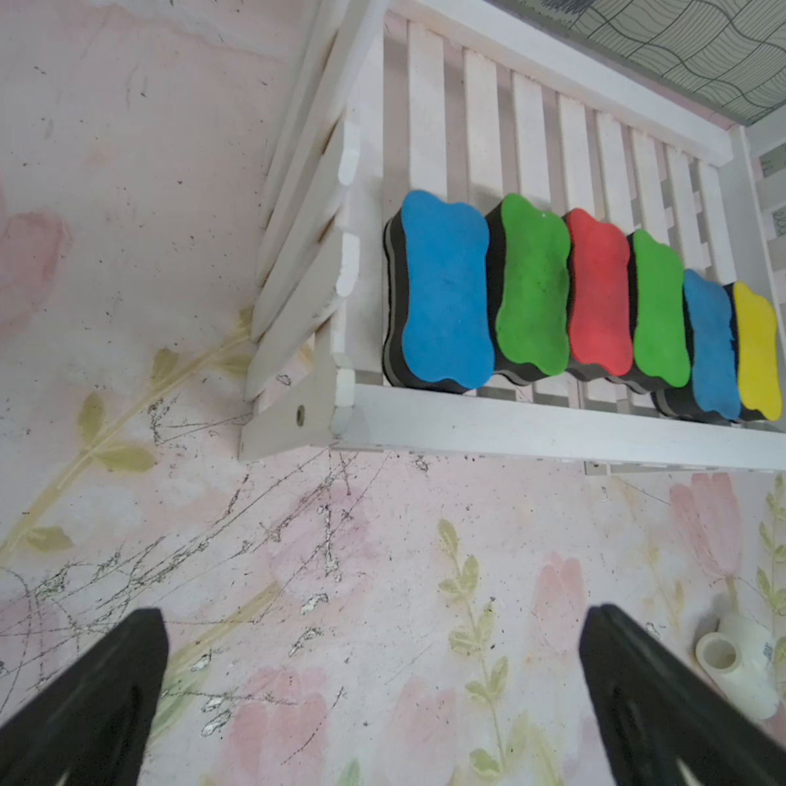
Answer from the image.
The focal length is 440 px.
[request] Is the small white fitting inside 94 centimetres of the manipulator's finger tips? Return a boolean.
[reply] True
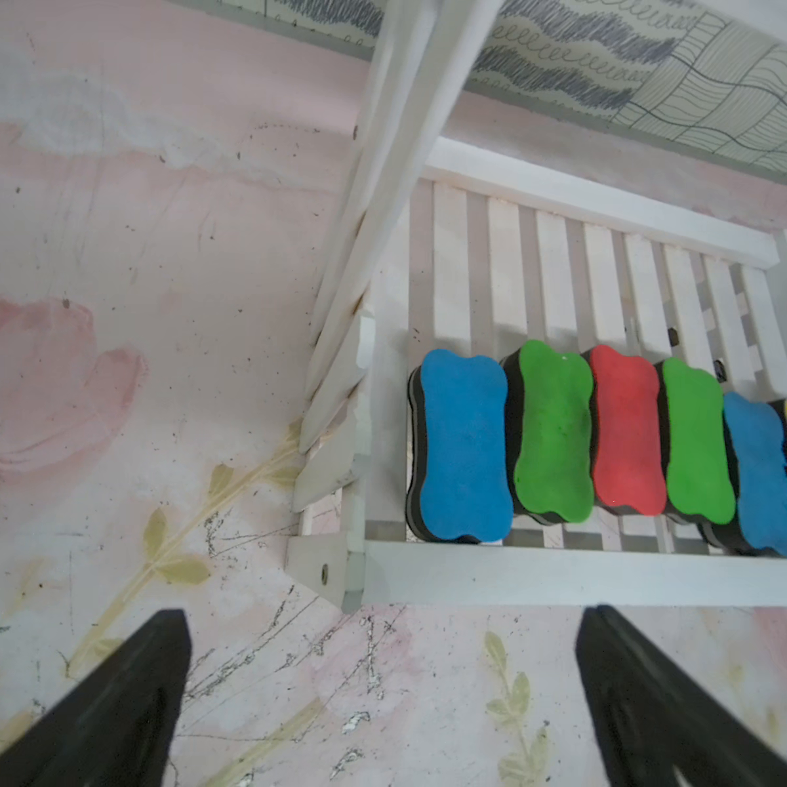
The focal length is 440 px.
[request] Is the blue eraser at (462, 446) inside 4 centimetres of the manipulator's finger tips? Return a boolean.
[reply] False
